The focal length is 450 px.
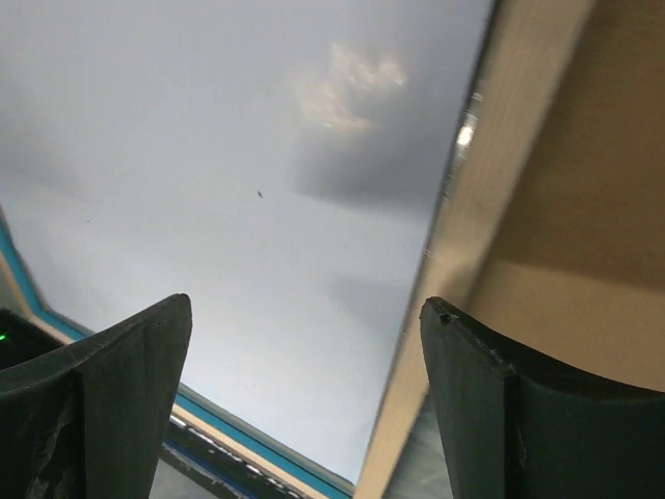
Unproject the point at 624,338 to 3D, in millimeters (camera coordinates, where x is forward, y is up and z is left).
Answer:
(159, -31, -103)

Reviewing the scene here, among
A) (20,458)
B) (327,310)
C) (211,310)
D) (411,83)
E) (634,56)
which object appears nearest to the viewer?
(20,458)

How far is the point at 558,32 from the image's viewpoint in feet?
0.388

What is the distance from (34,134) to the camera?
0.854 ft

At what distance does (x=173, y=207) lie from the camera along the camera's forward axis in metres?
0.238

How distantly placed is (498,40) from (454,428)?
10.5cm

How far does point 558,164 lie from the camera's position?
137mm

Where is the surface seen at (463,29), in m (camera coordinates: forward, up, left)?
(0.129, 0.063, -0.037)

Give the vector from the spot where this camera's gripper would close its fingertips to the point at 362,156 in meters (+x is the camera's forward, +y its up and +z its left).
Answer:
(0.019, 0.053, -0.020)

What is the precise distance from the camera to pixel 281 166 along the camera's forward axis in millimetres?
189

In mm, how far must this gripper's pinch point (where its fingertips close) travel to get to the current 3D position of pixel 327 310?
79

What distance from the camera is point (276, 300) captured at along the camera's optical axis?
0.795 ft

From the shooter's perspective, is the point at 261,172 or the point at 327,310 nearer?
the point at 261,172

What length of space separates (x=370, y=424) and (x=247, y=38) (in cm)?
21.5

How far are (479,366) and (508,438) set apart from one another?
1.6 cm

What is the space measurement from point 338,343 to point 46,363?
0.164 m

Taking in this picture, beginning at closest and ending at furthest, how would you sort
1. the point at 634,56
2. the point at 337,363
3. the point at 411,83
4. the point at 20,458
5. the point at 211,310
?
the point at 20,458
the point at 634,56
the point at 411,83
the point at 337,363
the point at 211,310

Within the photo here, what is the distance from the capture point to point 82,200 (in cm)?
27.6

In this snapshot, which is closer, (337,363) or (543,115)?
(543,115)

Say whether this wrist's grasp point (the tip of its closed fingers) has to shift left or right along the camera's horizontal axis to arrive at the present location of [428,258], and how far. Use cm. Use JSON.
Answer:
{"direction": "right", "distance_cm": 4.7}

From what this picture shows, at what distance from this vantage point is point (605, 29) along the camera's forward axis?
0.114 metres

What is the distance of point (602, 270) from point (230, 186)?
0.154 m

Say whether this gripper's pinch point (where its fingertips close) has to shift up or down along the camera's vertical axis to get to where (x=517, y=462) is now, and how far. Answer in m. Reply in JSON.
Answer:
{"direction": "down", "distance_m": 0.018}

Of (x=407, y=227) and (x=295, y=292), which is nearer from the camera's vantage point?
(x=407, y=227)

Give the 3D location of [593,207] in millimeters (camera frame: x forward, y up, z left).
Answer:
(140, 13, -80)

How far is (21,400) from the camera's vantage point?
6.6cm

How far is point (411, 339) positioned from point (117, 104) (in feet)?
0.581
